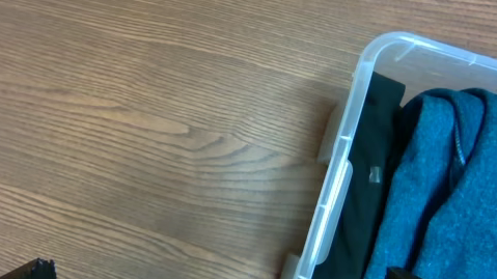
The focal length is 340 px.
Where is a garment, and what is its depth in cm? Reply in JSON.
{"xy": [337, 273], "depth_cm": 25.3}
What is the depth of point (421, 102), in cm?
24.1
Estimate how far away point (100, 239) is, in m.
0.37
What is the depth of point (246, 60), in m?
0.39
